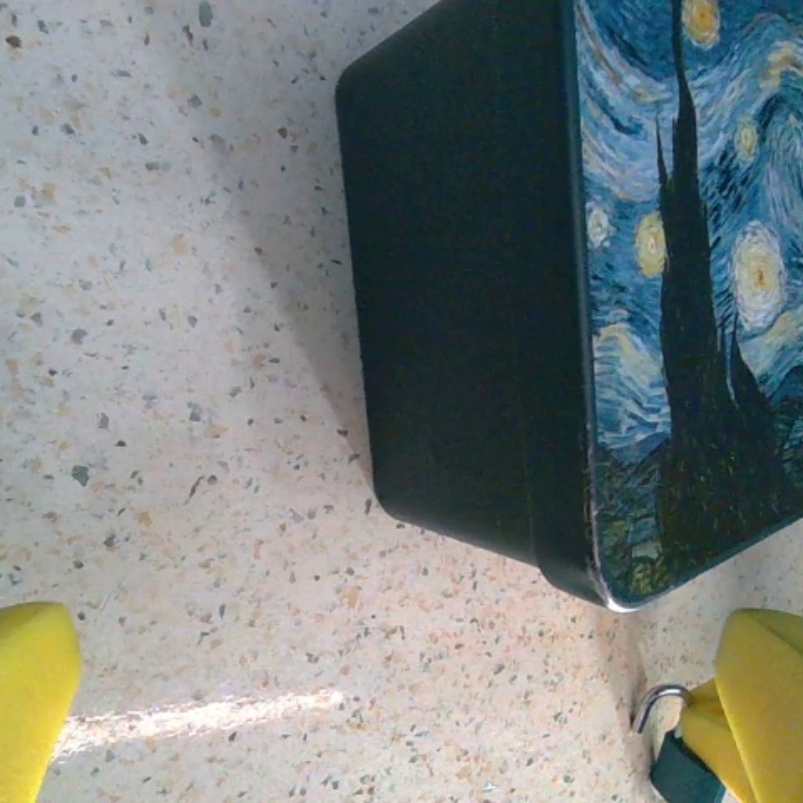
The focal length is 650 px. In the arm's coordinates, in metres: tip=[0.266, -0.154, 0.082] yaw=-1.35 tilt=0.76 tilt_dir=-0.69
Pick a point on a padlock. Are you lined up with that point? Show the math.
Padlock: at (683, 772)
Going straight down, the gripper lands at: (209, 538)
Gap right in the picture ≈ 0.182 m
Gap up in the picture ≈ -0.116 m
Picture right, in the arm's axes = (cos(yaw), sin(yaw)) = (cos(-1.35), sin(-1.35)) = (0.219, -0.976)
Picture up, in the arm's axes = (-sin(yaw), cos(yaw)) = (0.976, 0.219)
Move = gap right × picture right + gap up × picture up = 0.182 × (0.219, -0.976) + (-0.116) × (0.976, 0.219) = (-0.073, -0.203) m
New position = tip + move = (0.266, -0.154) + (-0.073, -0.203) = (0.193, -0.357) m
Length of the move = √((-0.073)² + (-0.203)²) = 0.216 m
Lined up (within 0.02 m)? 0.216 ≥ 0.02, so no
